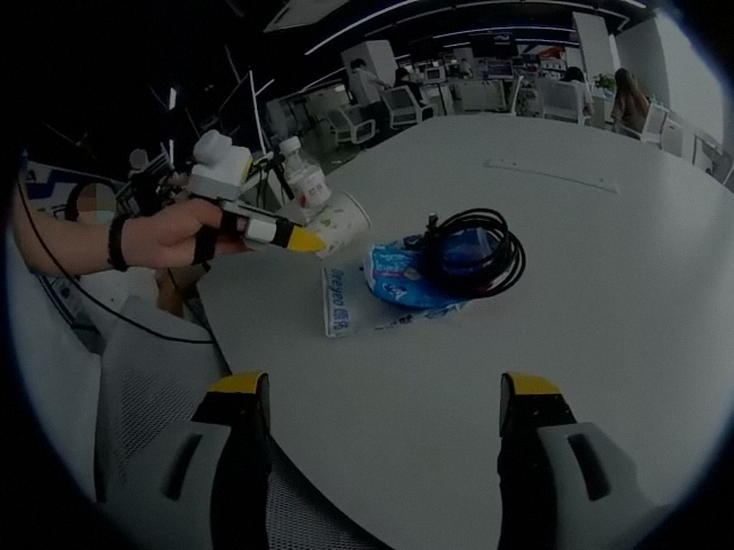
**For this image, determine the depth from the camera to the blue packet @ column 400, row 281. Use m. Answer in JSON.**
{"answer_m": 0.234}

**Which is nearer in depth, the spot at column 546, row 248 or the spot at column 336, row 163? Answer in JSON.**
{"answer": "spot at column 546, row 248"}

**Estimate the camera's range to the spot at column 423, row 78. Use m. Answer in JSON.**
{"answer_m": 2.655}

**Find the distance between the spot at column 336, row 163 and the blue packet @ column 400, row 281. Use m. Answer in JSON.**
{"answer_m": 3.561}

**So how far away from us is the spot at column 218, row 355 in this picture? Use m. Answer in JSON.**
{"answer_m": 0.285}

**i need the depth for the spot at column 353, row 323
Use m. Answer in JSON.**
{"answer_m": 0.240}

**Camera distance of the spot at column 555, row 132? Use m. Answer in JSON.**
{"answer_m": 0.523}

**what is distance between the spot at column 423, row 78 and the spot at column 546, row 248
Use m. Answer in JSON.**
{"answer_m": 3.656}

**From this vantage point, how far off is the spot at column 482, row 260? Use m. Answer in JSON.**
{"answer_m": 0.205}

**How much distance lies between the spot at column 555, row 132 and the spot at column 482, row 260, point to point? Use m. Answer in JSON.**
{"answer_m": 0.710}

